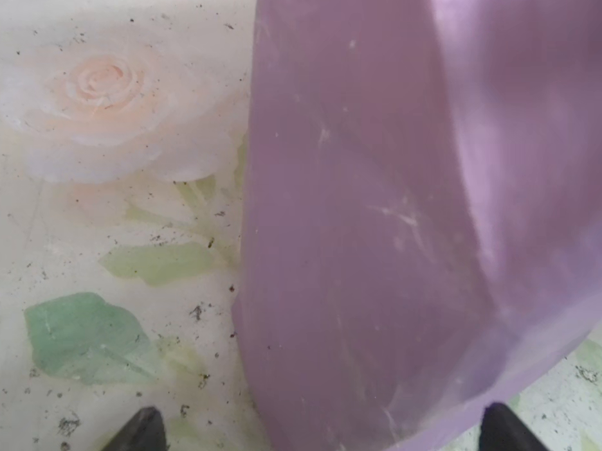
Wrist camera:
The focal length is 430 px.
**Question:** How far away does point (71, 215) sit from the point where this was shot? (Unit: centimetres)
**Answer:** Around 19.8 cm.

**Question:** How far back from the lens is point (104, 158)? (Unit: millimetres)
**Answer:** Around 214 mm.

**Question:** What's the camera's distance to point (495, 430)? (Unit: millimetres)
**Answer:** Around 89 mm.

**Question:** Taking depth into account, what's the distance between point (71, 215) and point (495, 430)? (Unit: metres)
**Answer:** Around 0.182 m.

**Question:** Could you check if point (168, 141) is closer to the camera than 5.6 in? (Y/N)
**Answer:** N.

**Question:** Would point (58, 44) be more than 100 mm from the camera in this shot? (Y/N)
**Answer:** Y.

